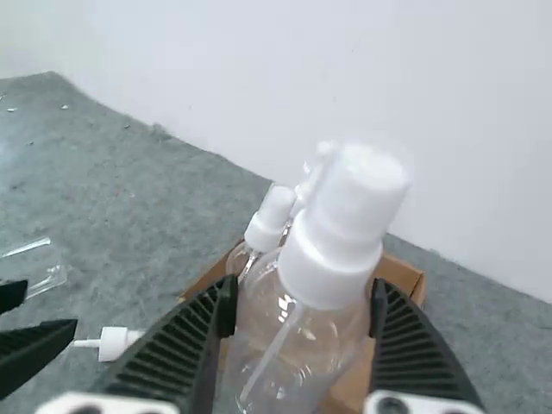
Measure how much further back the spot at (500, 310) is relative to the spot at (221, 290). 295 millimetres
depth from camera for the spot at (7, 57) 720 millimetres
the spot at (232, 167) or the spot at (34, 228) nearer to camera the spot at (34, 228)
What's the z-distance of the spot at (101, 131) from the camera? 569 millimetres
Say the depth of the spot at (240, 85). 504 millimetres
